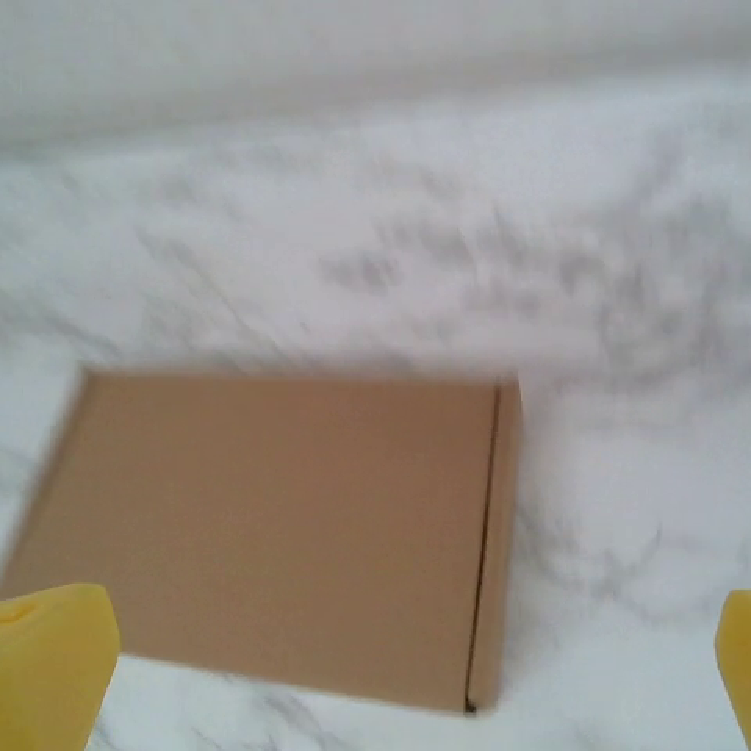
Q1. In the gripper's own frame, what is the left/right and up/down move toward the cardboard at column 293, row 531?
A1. Left 0.064 m, down 0.130 m.

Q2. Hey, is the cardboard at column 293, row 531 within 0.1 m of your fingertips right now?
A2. Nope.

